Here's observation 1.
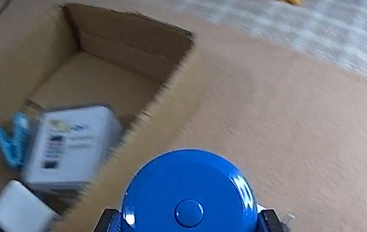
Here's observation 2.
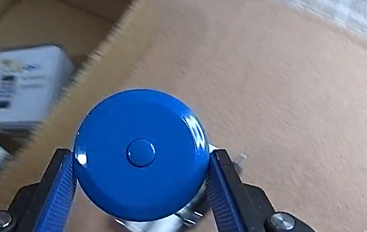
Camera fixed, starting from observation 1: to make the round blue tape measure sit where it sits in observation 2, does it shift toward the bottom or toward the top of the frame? Toward the top
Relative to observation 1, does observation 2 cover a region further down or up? Down
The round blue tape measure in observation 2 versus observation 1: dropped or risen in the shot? Risen
